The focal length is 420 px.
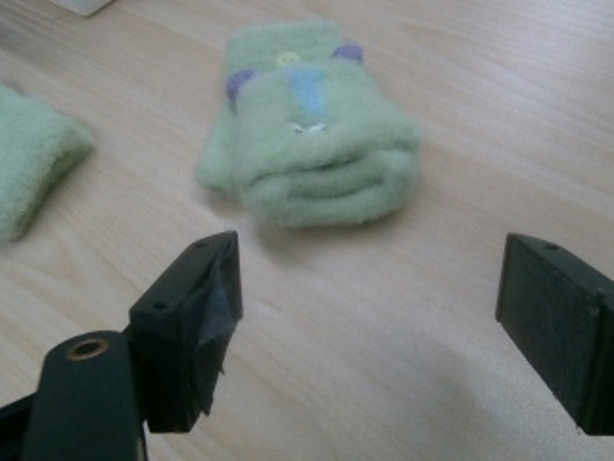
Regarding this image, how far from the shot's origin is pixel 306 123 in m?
0.16

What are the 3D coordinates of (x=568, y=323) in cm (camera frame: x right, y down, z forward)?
(4.7, 1.7, 7.1)

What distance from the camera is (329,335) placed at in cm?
13.5

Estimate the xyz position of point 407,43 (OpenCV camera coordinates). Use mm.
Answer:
(51, -94, 207)

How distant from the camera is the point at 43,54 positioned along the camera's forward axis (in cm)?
23.9

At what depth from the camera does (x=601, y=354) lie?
0.210 feet

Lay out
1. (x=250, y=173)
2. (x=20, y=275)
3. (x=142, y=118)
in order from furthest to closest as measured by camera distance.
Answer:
(x=142, y=118), (x=20, y=275), (x=250, y=173)

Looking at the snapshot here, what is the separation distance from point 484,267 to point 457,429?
5.3cm

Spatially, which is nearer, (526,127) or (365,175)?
(365,175)

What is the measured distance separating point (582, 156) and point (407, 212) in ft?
0.24

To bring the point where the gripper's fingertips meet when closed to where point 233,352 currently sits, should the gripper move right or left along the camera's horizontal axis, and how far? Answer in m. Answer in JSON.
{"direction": "left", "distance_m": 0.039}

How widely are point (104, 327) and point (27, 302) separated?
0.03 meters

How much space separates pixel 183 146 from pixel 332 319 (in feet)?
0.34

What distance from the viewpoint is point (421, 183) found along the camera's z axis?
161mm

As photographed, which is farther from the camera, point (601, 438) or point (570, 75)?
point (570, 75)

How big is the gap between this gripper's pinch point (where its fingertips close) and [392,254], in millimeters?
39

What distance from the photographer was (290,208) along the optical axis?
0.14m

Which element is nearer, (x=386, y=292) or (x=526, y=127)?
(x=386, y=292)

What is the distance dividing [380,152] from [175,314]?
0.335 ft

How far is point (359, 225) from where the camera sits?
0.15 m

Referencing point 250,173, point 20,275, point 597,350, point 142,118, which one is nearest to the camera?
point 597,350

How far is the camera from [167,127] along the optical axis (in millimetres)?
196

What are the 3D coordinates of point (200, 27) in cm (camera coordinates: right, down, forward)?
(-5.9, -11.2, 23.4)

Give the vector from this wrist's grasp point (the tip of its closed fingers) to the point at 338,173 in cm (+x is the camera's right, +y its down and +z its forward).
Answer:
(-0.4, -2.6, 3.2)

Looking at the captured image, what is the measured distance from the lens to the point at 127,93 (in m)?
0.21

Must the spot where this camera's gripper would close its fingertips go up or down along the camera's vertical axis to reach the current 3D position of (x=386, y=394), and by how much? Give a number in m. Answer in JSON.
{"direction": "down", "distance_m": 0.043}
